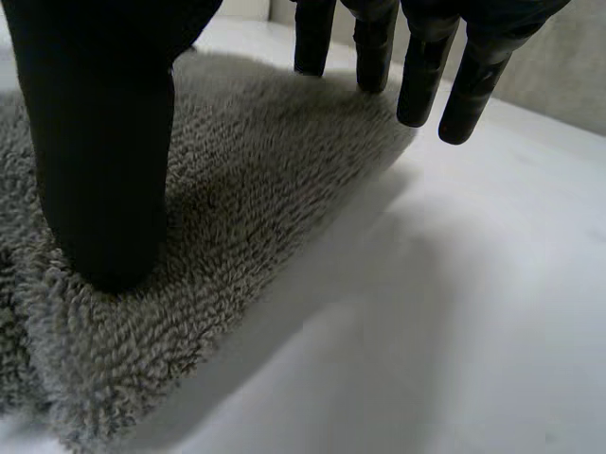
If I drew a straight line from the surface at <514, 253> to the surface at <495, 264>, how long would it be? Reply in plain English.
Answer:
Between the surface at <514, 253> and the surface at <495, 264>, the distance is 2.1 centimetres.
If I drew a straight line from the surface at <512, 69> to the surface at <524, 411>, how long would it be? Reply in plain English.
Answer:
Between the surface at <512, 69> and the surface at <524, 411>, the distance is 56.4 centimetres.
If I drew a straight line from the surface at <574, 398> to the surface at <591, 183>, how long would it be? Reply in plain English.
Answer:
Between the surface at <574, 398> and the surface at <591, 183>, the distance is 26.3 centimetres.
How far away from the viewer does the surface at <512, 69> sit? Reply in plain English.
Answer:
The surface at <512, 69> lies at roughly 54.6 centimetres from the camera.
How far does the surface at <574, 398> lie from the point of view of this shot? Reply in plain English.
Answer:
From the lens, the surface at <574, 398> is about 13.5 centimetres away.
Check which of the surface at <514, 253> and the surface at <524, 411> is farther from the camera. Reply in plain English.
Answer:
Of the surface at <514, 253> and the surface at <524, 411>, the one sitting further away is the surface at <514, 253>.
